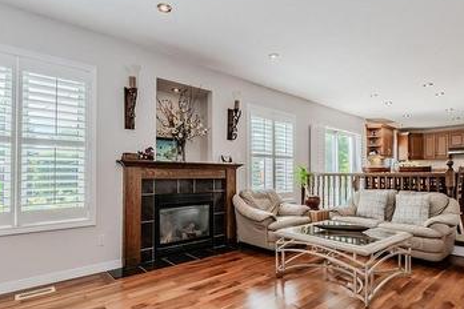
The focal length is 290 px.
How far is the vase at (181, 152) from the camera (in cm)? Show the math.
Edge pixels: (181, 139), (180, 161)
Physical span ≈ 30.4 cm
Span in the image = √((181 − 180)² + (161 − 139)²) = 22 px
Distance = focal length × physical span ÷ span in the image = 290 × 30.4 ÷ 22 = 400.7 cm
